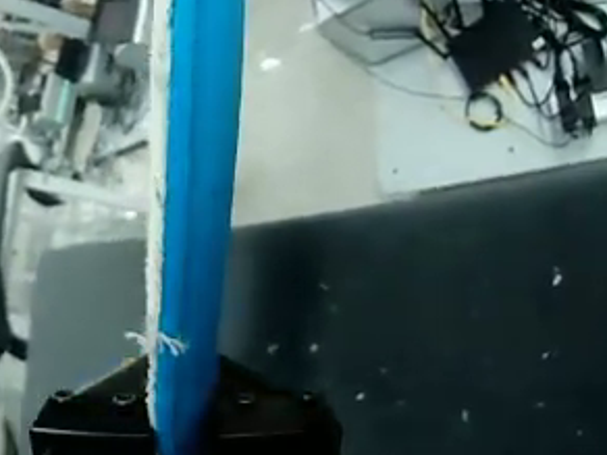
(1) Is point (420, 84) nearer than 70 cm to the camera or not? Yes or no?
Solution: no
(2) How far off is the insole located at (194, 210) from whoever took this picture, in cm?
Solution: 6.9 cm
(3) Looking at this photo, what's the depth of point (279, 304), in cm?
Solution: 24.9 cm
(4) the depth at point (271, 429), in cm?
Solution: 8.3 cm
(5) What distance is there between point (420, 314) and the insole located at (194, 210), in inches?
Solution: 5.8 in
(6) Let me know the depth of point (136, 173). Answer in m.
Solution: 1.976 m
